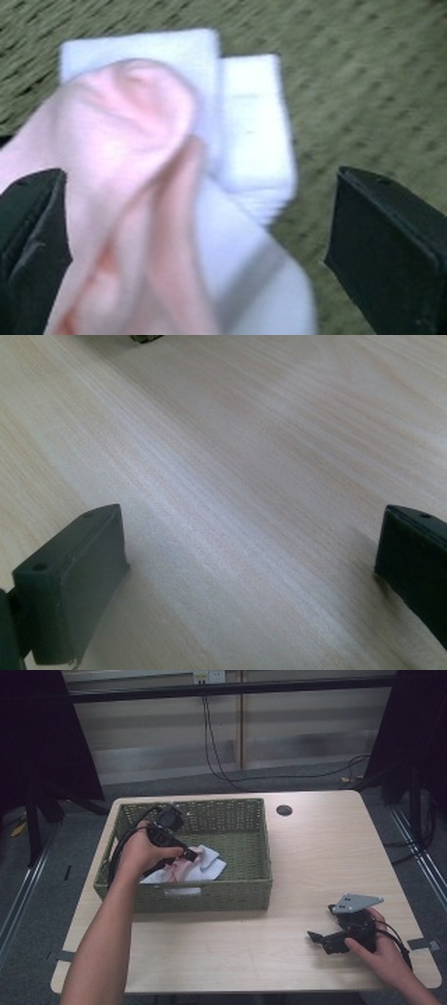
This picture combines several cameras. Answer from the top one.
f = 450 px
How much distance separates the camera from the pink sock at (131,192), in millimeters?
150 mm from the camera.
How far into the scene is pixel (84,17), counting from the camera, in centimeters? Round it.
It's roughly 21 cm from the lens.
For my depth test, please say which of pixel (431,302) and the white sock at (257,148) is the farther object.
The white sock at (257,148), by depth.
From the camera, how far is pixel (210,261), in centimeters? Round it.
18 cm, roughly.
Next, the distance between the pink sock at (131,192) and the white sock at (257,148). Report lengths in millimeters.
About 75 mm, straight-line.
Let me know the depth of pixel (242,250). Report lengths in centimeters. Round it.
Somewhere near 18 cm.
